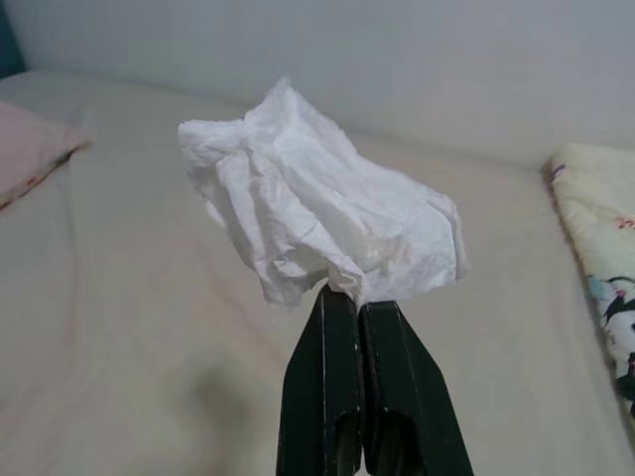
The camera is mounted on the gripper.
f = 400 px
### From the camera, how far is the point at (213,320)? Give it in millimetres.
about 485 mm

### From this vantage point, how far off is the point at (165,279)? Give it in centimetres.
about 52 cm

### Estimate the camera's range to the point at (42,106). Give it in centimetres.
about 82 cm

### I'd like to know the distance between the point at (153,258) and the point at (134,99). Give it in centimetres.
about 49 cm

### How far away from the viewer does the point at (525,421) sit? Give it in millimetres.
about 438 mm

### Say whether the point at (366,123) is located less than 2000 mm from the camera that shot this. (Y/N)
Y

